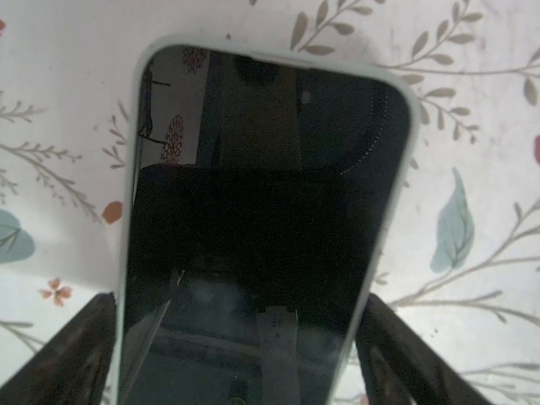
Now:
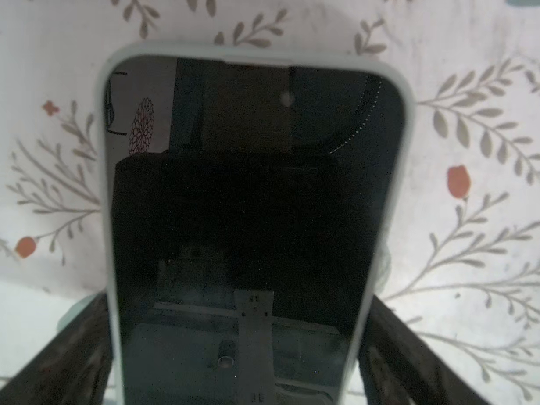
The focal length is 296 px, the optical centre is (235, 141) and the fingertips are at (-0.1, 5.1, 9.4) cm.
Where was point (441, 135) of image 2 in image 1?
[530, 103]
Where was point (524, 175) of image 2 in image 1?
out of view
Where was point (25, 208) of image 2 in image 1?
[117, 172]
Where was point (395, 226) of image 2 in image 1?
[481, 194]
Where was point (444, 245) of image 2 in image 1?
[528, 216]
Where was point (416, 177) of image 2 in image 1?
[504, 145]
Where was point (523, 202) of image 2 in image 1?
out of view
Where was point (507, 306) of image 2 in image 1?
out of view
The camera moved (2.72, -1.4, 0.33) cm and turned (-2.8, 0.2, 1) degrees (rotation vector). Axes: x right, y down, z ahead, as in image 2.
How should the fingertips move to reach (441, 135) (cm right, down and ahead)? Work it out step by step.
Same point in image 1: (530, 103)
Lens distortion: small
Without the rotation = (530, 103) rotated by (2.8, -0.2, -1) degrees = (529, 83)
Parallax in x = 529 - 441 = 88 px
Pixels from centre = 529 - 235 = 294 px
Depth = (focal length * move right - pixels from centre * move ahead) / parallax = (296 * 2.72 - 294 * 0.33) / 88 = (805.12 - 97.02) / 88 = 708.1 / 88 = 8.0 cm
Right of the camera = (x - centre x) * depth / focal length = (441 - 235) * 8.0 / 296 = 5.6 cm
Down from the camera = (y - centre y) * depth / focal length = (135 - 141) * 8.0 / 296 = -0.2 cm
Offset = (right, down, depth) - fingertips = (5.6, -0.2, 8.0) - (-0.1, 5.1, 9.4) = (5.7, -5.3, -1.4) cm
Is that point where the fingertips would close? no
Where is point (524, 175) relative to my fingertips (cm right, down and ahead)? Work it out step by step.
Same point in image 1: out of view, so can't triangulate
Depth ~ 8.2 cm
Right of the camera = (x - centre x) * depth / focal length = (524 - 235) * 8.2 / 296 = 8.0 cm
Down from the camera = (y - centre y) * depth / focal length = (175 - 141) * 8.2 / 296 = 0.9 cm
Offset = (right, down, depth) - fingertips = (8.0, 0.9, 8.2) - (-0.1, 5.1, 9.4) = (8.1, -4.2, -1.2) cm
Is that point where the fingertips would close? no
